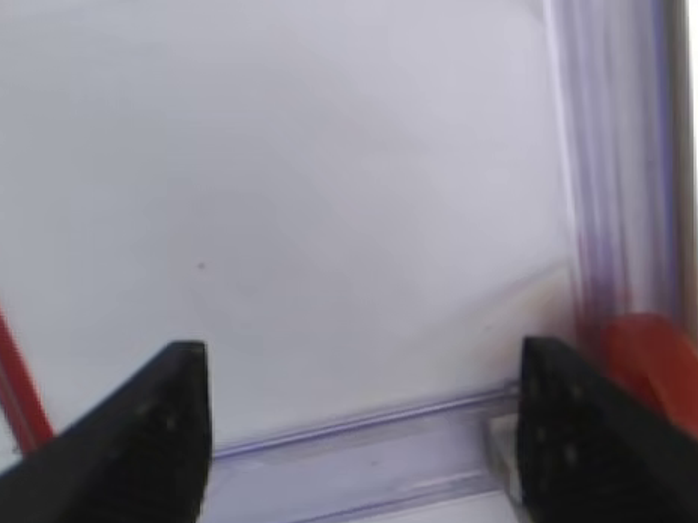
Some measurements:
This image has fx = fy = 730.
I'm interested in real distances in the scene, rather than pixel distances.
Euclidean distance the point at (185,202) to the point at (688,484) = 14.2 cm.
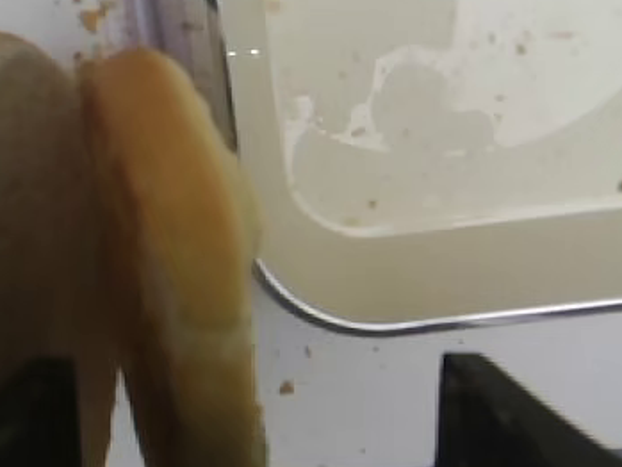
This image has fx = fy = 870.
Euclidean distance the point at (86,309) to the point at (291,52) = 6.6 cm.
